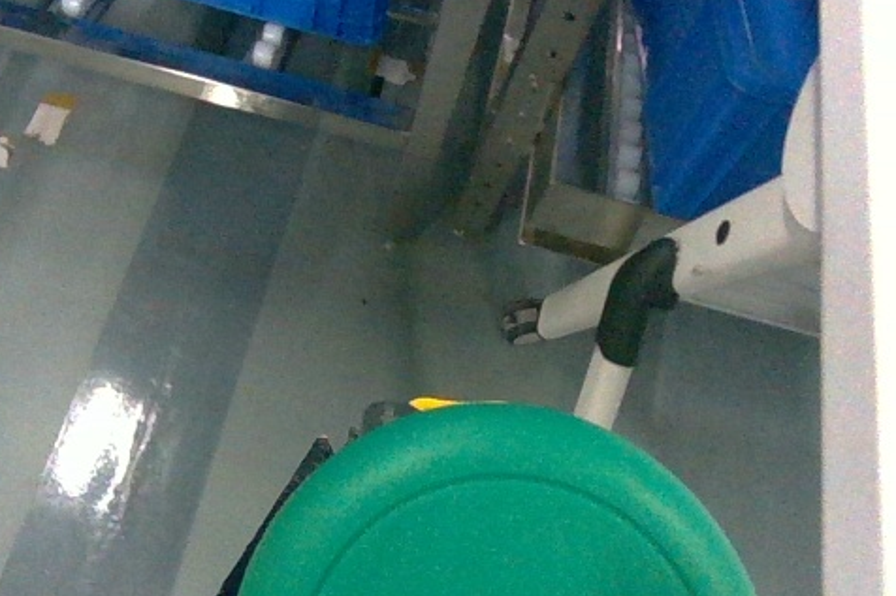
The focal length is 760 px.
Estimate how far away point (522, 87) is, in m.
0.79
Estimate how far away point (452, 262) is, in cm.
108.4
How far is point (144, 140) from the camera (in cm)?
110.4
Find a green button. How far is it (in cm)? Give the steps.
Pixel: (499, 583)
Opposite edges: (249, 566), (742, 566)
Size in the image = 742 − 249 = 493 px
Real size ≈ 4.1 cm
Distance = focal length × real size ÷ size in the image = 760 × 4.1 ÷ 493 = 6.3 cm
